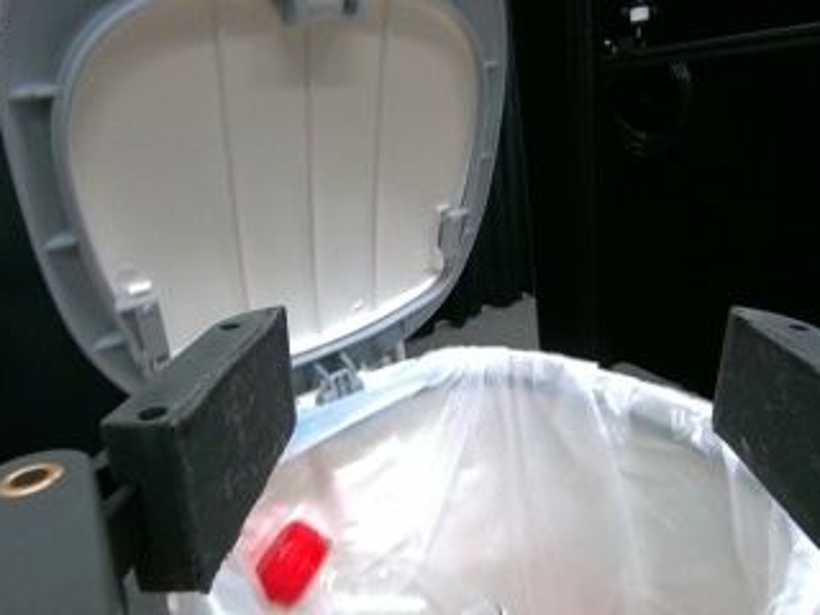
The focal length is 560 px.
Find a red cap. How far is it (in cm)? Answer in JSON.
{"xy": [293, 562], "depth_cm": 23.3}
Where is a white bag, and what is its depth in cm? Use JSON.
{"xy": [575, 462], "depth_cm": 27.8}
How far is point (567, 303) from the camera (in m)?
1.395
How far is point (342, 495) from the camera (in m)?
0.263
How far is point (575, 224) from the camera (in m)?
1.302
